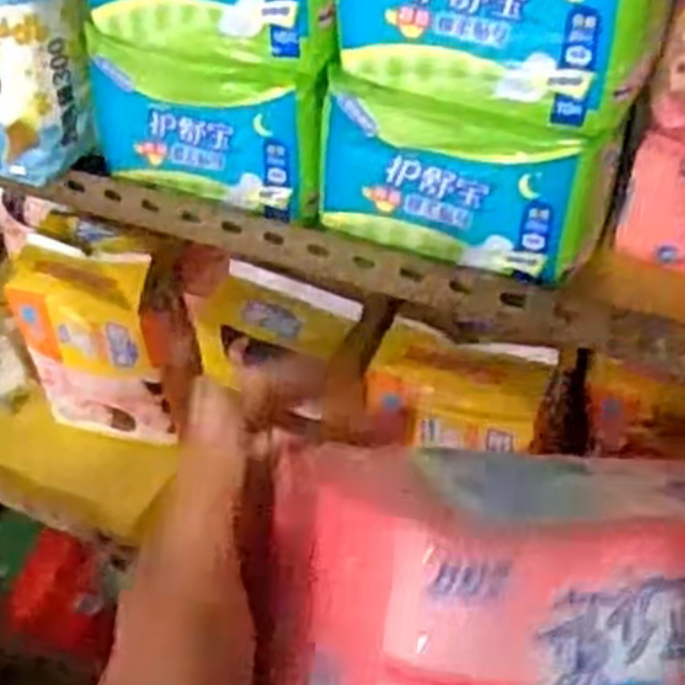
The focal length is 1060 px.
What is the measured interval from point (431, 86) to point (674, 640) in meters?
0.269

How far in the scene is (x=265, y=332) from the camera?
772 millimetres

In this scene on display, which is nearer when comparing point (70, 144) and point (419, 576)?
point (419, 576)

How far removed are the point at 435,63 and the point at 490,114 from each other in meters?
0.033

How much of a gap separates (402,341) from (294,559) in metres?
0.493

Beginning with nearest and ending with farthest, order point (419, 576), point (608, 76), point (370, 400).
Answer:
point (419, 576) < point (608, 76) < point (370, 400)

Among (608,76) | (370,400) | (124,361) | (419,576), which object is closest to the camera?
(419,576)

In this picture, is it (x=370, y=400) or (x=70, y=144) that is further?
(x=370, y=400)

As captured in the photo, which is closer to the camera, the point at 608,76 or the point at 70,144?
the point at 608,76

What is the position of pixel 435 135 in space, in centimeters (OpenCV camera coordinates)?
(4.1, -9.3, 47.4)

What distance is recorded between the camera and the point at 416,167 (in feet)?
1.600

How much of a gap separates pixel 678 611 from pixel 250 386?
52.2 centimetres

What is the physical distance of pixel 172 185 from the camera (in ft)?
1.828

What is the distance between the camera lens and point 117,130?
1.838ft

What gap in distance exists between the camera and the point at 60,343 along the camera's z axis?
862 millimetres

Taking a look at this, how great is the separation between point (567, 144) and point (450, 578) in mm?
252

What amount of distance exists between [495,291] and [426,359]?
0.859ft

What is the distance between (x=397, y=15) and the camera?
451mm

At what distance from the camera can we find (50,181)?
569 millimetres

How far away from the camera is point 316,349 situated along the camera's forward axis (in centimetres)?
76.5

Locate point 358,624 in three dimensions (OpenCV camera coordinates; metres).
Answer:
(0.004, 0.068, 0.260)

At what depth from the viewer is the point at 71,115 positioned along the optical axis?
55.4 centimetres

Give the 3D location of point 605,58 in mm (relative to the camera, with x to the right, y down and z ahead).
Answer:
(103, -112, 422)
